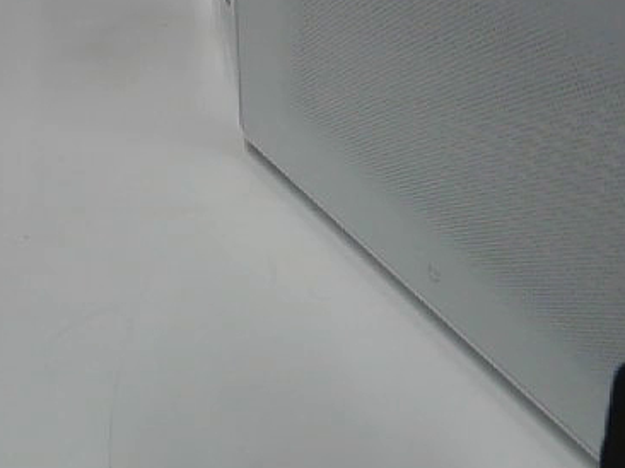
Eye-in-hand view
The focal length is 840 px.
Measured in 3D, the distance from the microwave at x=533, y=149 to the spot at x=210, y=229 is 22.2 centimetres.
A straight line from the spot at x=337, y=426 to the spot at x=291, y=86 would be 18.9 centimetres long.
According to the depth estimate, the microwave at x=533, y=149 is 33.7 centimetres from the camera.
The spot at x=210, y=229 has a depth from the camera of 50.0 centimetres.
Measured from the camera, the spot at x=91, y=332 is 44.5 centimetres away.
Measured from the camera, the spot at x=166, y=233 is 49.8 centimetres away.
